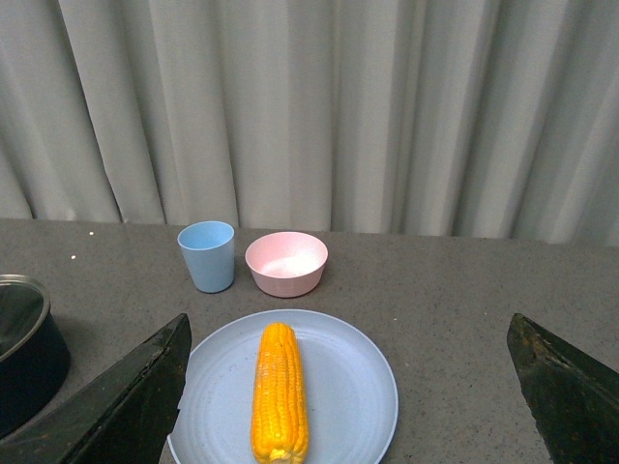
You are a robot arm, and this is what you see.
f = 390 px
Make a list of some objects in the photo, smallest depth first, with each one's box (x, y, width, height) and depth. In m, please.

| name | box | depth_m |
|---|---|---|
| yellow corn cob | [251, 322, 58, 142] | 0.323 |
| black pot | [0, 275, 71, 163] | 0.377 |
| white plate | [168, 309, 230, 155] | 0.404 |
| blue cup | [177, 221, 57, 72] | 0.574 |
| pink bowl | [246, 232, 82, 66] | 0.610 |
| gray curtain | [0, 0, 619, 246] | 0.616 |

